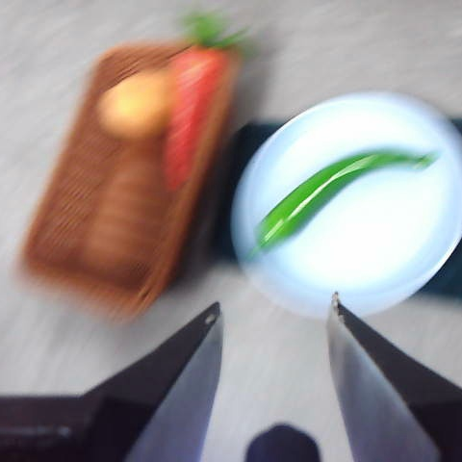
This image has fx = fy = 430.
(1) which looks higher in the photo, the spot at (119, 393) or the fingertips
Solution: The fingertips are higher in the photo.
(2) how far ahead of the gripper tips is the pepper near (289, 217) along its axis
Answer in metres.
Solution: Approximately 0.253 metres.
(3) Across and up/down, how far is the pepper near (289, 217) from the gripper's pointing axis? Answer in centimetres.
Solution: Move the gripper 1.1 centimetres right and 5.5 centimetres down.
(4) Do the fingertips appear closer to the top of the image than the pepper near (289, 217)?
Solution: No.
